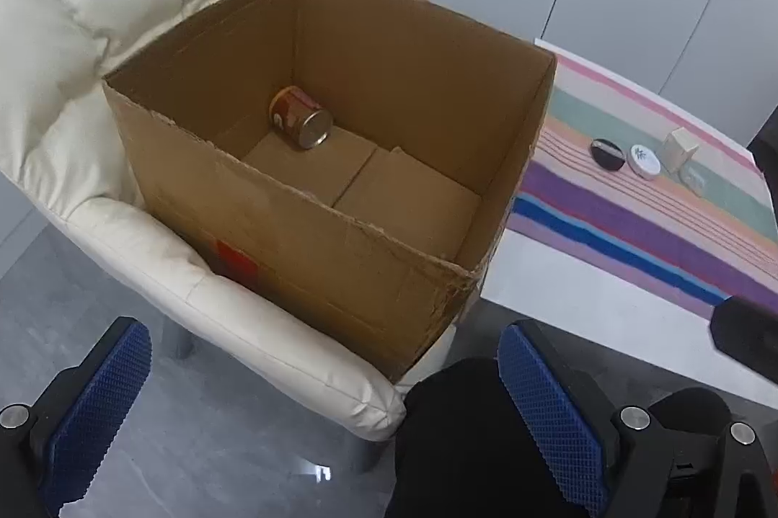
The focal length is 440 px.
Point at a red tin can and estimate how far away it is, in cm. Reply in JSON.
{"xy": [302, 119], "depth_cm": 51.8}
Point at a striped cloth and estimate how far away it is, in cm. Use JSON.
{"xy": [651, 218], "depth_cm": 47.0}
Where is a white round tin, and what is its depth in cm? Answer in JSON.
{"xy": [644, 159], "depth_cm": 51.2}
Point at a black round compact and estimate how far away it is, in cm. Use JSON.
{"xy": [606, 154], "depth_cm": 51.5}
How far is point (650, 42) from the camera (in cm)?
106.8
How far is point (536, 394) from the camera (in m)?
0.087
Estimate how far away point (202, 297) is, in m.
0.313
